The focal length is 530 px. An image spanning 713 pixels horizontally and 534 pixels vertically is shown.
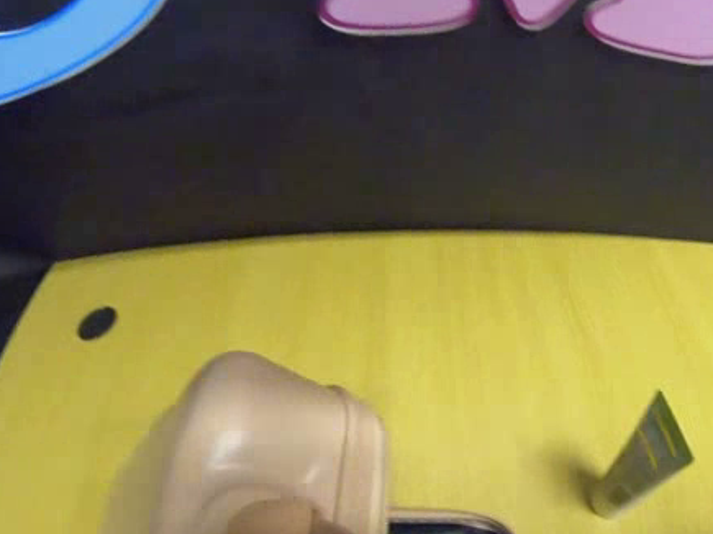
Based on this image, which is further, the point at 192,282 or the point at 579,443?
the point at 192,282

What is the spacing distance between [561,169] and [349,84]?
9.81 inches

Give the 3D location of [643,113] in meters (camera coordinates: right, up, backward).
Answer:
(0.272, 0.198, -0.465)

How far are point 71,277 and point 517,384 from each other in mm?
601

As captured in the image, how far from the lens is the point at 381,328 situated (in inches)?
21.02

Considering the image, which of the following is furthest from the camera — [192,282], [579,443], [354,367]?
[192,282]

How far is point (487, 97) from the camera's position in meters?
0.47

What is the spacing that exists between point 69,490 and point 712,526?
1.965 feet

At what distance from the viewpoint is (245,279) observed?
613 millimetres

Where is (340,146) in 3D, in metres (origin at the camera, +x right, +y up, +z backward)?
(-0.022, 0.141, -0.530)

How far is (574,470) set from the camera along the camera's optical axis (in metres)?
0.38

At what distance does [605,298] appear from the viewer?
54.3 centimetres

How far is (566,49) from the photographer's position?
1.364ft

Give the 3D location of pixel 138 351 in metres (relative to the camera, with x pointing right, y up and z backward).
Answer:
(-0.245, -0.089, -0.545)

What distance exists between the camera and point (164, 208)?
1.980 ft

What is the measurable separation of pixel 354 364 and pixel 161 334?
22.9cm

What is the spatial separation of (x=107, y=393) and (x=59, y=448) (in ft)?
0.27

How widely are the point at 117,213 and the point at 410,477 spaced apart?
487 millimetres

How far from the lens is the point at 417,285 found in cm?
58.0

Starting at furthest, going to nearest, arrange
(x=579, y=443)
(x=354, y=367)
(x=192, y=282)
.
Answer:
(x=192, y=282) > (x=354, y=367) > (x=579, y=443)

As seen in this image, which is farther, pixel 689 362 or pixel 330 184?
pixel 330 184

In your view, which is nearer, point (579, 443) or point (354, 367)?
point (579, 443)

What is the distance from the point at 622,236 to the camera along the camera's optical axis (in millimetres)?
623
